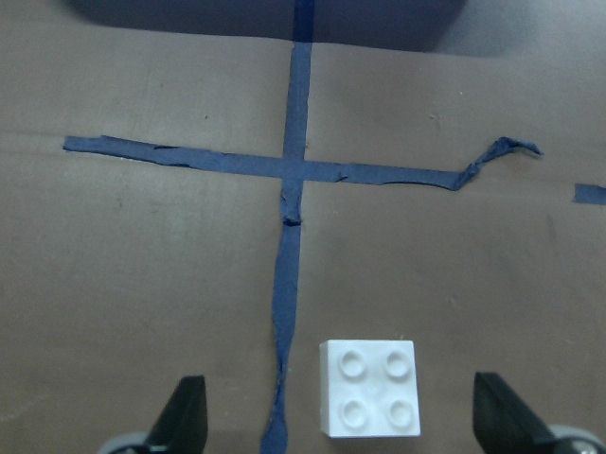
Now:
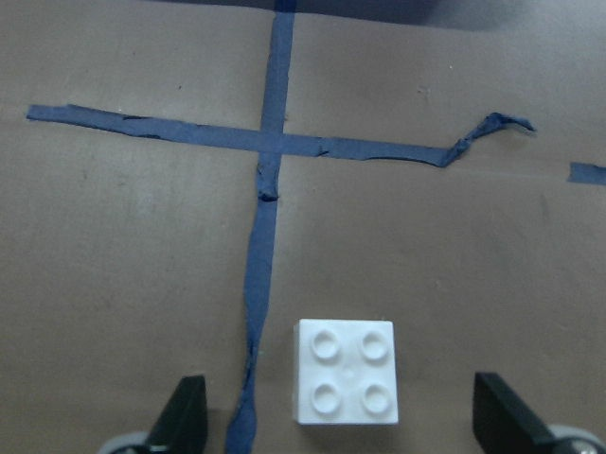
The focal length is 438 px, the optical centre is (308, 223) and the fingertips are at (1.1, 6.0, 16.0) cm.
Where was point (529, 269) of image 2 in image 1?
[538, 286]
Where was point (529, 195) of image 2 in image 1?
[537, 216]
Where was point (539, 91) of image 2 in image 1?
[545, 115]
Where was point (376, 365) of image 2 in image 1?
[399, 382]
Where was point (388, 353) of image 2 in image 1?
[410, 370]
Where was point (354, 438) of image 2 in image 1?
[377, 448]
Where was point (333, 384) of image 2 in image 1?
[361, 400]
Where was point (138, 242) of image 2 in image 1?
[172, 267]
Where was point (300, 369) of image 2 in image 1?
[329, 386]
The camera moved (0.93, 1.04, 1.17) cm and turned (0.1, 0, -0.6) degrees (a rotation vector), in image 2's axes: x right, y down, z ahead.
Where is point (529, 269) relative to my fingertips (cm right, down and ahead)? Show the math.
In image 1: (538, 286)
Lens distortion: small
With the camera's turn undone = (538, 286) rotated by (-0.1, 0, 0.6) degrees = (537, 289)
Shift in y = 289 − 269 = 20 px
Pixels from centre = 289 − 223 = 66 px
Depth = (focal length × move down − pixels from centre × move ahead) ÷ shift = (438 × 1.04 − 66 × 1.17) ÷ 20 = (455.52 − 77.22) ÷ 20 = 378.3 ÷ 20 = 18.9 cm
Right of the camera = (x − centre x) × depth ÷ focal length = (529 − 308) × 18.9 ÷ 438 = 9.5 cm
Down from the camera = (y − centre y) × depth ÷ focal length = (269 − 223) × 18.9 ÷ 438 = 2.0 cm
From the fingertips = (right, down, depth) − fingertips = (9.5, 2.0, 18.9) − (1.1, 6.0, 16.0) = (8.4, -4.0, 2.9) cm
Between the fingers? no
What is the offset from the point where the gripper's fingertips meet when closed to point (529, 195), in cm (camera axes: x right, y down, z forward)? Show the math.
In image 1: (537, 216)
Lens distortion: small
With the camera's turn undone = (537, 216) rotated by (-0.1, 0, 0.6) degrees = (537, 219)
Shift in y = 219 − 195 = 24 px
Pixels from centre = 219 − 223 = -4 px
Depth = (focal length × move down − pixels from centre × move ahead) ÷ shift = (438 × 1.04 − (-4) × 1.17) ÷ 24 = (455.52 − (-4.68)) ÷ 24 = 460.2 ÷ 24 = 19.2 cm
Right of the camera = (x − centre x) × depth ÷ focal length = (529 − 308) × 19.2 ÷ 438 = 9.7 cm
Down from the camera = (y − centre y) × depth ÷ focal length = (195 − 223) × 19.2 ÷ 438 = -1.2 cm
From the fingertips = (right, down, depth) − fingertips = (9.7, -1.2, 19.2) − (1.1, 6.0, 16.0) = (8.6, -7.2, 3.2) cm
Between the fingers? no
